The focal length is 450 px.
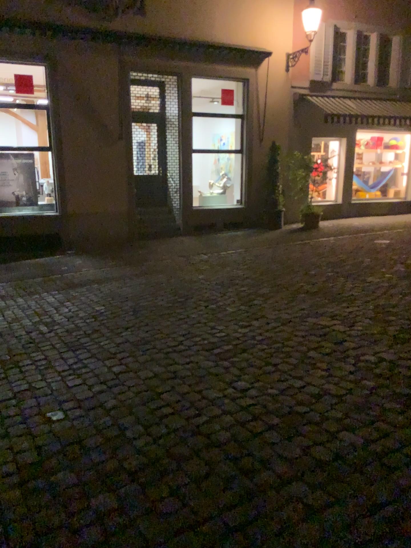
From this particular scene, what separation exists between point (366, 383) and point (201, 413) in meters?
1.21

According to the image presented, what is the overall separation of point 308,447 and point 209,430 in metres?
0.59

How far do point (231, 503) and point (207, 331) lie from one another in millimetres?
2475

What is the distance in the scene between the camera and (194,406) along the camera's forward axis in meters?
3.06

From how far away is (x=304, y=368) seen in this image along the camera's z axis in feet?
11.7

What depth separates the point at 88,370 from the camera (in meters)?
3.76

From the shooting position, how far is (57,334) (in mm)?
4715

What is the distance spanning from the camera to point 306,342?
412 cm

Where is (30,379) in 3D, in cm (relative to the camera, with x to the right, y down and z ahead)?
(-141, 89, 365)

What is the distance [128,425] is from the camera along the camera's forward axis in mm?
2861

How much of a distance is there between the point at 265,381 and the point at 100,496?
1.53 meters

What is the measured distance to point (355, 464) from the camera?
7.70 feet

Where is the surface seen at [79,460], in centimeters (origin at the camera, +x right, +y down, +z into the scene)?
(-71, 108, 256)

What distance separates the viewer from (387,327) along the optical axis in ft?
14.3

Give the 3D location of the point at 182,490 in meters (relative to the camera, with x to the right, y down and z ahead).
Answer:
(-0.11, 1.10, 2.24)

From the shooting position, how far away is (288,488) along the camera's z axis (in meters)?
2.20

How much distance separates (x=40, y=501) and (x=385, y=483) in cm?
169
